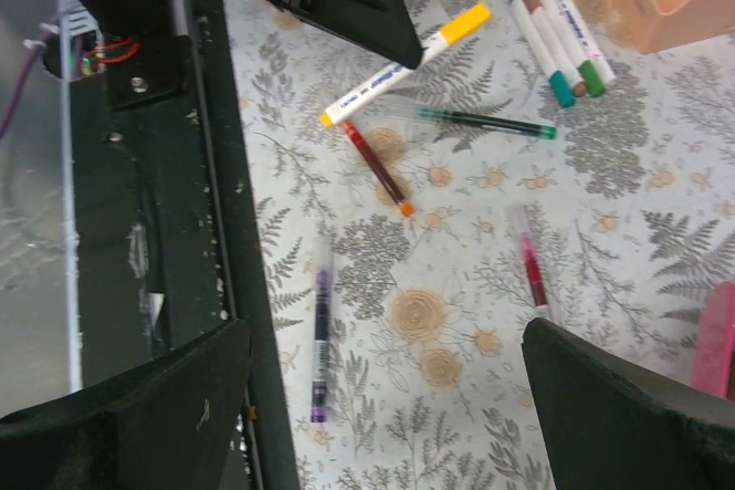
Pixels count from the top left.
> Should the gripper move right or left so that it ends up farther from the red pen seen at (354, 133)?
right
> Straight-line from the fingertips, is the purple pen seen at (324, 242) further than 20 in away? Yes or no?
No
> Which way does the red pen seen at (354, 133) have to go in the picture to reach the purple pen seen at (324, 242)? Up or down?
down
